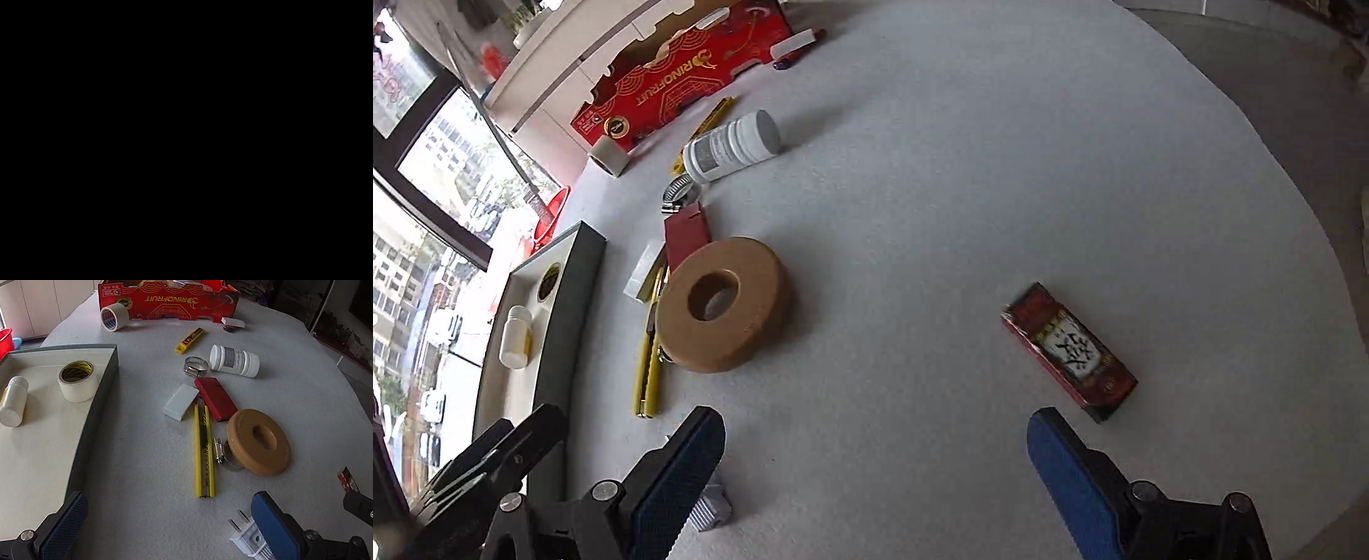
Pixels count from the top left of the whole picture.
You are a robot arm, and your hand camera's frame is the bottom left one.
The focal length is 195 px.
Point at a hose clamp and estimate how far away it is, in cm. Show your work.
Location: (194, 366)
Endpoints: (183, 363), (208, 369)
Apparent span = sqrt((208 - 183)**2 + (369 - 363)**2) = 26 px
Actual span ~ 3.5 cm
Depth = focal length * actual span / apparent span = 195 * 3.5 / 26 = 26.2 cm
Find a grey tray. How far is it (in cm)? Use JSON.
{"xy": [92, 424], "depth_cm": 18.7}
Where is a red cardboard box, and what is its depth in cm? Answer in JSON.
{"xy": [169, 300], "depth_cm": 32.1}
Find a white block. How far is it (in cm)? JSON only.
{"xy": [181, 401], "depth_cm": 22.4}
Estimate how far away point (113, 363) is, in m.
0.232
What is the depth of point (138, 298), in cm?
30.9
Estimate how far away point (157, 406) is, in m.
0.229
